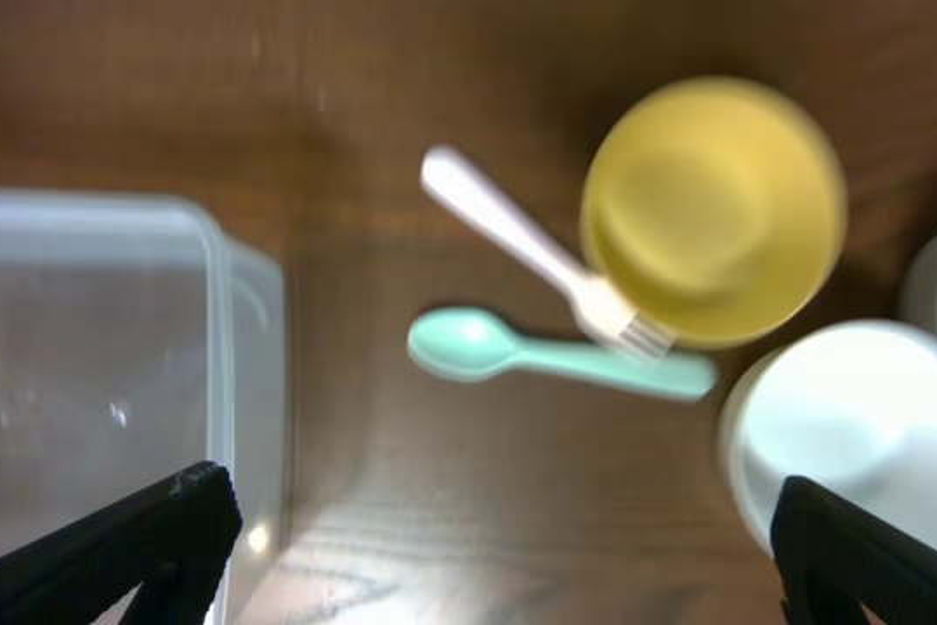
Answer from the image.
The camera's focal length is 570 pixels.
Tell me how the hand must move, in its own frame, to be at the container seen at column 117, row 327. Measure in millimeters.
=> Move the gripper 201 millimeters left, 59 millimeters down and 191 millimeters forward.
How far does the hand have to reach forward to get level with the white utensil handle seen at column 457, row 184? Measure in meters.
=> 0.226 meters along the approach axis.
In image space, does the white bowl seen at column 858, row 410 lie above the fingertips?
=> Yes.
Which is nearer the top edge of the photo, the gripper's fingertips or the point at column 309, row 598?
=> The gripper's fingertips are nearer the top of the photo than the point at column 309, row 598.
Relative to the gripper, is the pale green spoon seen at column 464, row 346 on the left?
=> yes
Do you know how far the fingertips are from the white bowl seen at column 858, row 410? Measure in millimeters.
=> Approximately 280 millimeters.
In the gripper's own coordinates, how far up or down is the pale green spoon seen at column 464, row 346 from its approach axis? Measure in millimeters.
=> Shift 66 millimeters down.
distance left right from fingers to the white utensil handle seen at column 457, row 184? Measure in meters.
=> About 0.022 meters left.
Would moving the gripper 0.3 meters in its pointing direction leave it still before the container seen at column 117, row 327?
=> no
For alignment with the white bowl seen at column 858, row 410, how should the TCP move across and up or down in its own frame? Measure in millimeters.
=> You'd move 191 millimeters right and 101 millimeters down.
